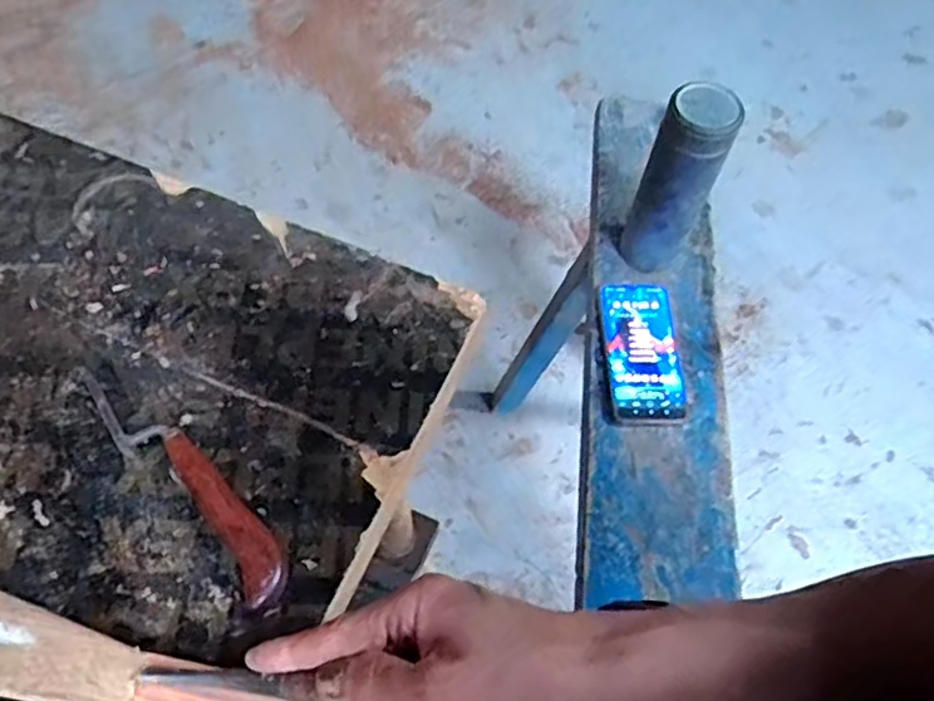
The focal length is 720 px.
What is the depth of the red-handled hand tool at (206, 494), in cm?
44.1
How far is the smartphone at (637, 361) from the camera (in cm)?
78.5
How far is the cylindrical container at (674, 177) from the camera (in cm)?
77.8
